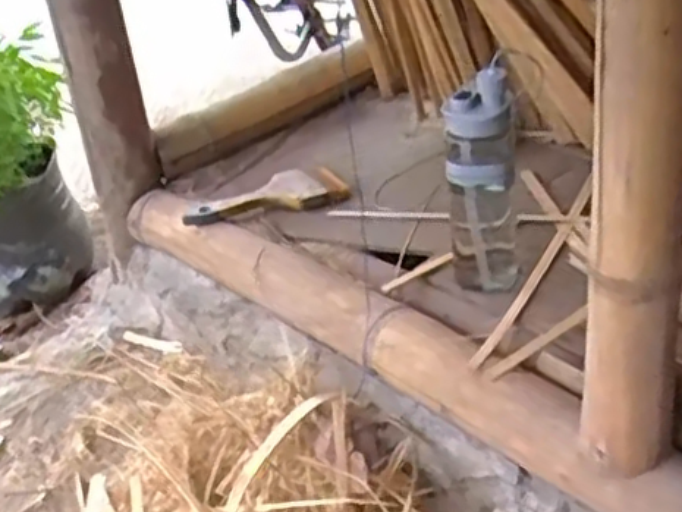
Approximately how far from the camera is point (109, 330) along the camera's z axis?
4.229ft

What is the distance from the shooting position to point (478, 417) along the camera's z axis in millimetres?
848

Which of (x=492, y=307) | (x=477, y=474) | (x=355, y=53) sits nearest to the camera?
(x=477, y=474)

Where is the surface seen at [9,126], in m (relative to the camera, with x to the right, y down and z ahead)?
(-0.464, -0.179, 1.280)

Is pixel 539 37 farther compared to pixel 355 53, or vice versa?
pixel 355 53

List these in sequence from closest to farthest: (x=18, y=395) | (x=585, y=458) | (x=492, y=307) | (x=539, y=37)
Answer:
(x=585, y=458), (x=492, y=307), (x=539, y=37), (x=18, y=395)

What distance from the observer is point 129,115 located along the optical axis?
47.26 inches

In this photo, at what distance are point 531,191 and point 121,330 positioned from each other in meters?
0.608

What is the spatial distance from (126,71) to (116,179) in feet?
0.478

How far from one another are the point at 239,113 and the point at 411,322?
54.2 cm

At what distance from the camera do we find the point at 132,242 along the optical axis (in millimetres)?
1288

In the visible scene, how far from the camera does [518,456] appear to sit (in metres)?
0.831

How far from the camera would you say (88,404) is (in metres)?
1.167

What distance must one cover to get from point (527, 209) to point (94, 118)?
0.574 meters

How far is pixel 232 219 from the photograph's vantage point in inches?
46.30

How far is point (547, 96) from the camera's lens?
3.783 feet

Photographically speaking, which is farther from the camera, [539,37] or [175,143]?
[175,143]

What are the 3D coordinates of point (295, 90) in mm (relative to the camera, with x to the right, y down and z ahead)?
(-68, -248, 1380)

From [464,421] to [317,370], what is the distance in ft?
0.696

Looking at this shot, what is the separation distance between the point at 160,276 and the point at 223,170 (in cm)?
17.9

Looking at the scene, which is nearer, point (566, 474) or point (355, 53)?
point (566, 474)

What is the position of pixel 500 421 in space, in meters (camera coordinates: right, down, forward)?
(0.149, 0.154, 0.829)

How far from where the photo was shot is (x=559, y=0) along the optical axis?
1.083 meters
